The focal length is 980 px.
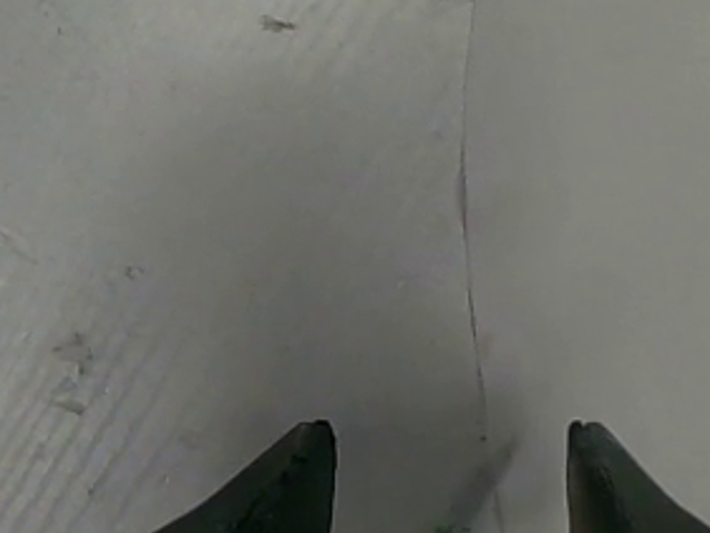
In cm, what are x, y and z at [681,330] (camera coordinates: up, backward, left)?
(-1.1, -16.3, -5.6)

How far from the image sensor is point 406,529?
165 millimetres

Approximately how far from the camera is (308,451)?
129 mm

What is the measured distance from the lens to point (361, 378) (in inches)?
6.37

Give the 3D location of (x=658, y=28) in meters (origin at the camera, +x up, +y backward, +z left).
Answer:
(0.039, -0.156, -0.050)

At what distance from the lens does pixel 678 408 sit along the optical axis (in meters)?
0.165

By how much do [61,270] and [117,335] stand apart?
13mm

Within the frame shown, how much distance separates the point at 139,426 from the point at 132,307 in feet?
0.062

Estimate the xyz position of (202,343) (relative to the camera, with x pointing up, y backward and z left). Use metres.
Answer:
(-0.012, -0.160, 0.023)

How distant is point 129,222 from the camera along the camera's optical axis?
0.157m

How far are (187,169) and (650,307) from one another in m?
0.079

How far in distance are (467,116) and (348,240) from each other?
0.090 feet

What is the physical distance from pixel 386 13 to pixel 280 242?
1.55 inches

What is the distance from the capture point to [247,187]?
0.157 meters

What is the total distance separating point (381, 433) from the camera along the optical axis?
6.42 inches

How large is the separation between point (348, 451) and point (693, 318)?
6.3 cm

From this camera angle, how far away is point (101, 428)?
0.161m

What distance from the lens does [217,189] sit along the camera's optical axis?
0.515ft
